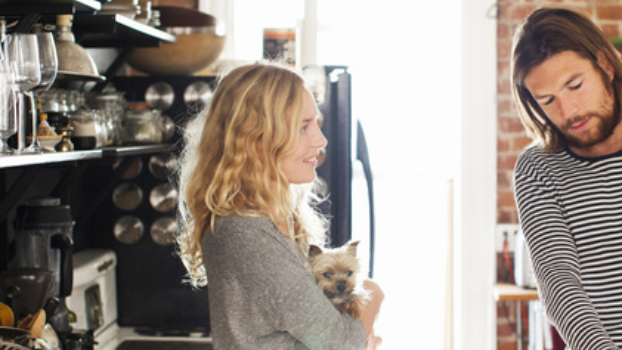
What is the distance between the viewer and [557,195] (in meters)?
2.19

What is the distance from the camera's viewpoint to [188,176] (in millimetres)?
2446

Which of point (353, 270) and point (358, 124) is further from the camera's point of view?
point (358, 124)

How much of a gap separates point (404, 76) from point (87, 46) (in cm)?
178

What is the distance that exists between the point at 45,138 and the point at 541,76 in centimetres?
101

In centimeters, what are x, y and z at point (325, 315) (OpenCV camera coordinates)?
(3, 27, 215)

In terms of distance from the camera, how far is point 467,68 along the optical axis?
4.51 m

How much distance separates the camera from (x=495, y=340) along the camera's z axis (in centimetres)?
455

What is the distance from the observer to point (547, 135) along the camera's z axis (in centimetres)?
222

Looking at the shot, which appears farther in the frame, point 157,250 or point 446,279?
point 446,279

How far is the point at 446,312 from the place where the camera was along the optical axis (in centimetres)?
470

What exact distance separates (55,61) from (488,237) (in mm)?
2621

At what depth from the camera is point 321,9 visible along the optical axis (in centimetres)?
462

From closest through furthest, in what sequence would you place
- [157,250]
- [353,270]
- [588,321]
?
[588,321]
[353,270]
[157,250]

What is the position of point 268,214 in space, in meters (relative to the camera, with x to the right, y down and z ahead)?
(-0.08, 0.08, 2.19)

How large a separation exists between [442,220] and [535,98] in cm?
257

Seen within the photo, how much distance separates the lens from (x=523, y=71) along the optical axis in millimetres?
2178

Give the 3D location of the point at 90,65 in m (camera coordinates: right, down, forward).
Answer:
(-0.52, -0.26, 2.71)

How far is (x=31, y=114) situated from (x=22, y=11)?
22 centimetres

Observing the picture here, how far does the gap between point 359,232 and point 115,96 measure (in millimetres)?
1569

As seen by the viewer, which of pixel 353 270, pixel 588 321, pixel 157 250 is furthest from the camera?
pixel 157 250

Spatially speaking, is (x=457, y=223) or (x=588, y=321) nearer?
(x=588, y=321)

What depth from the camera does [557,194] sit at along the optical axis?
2.19 m
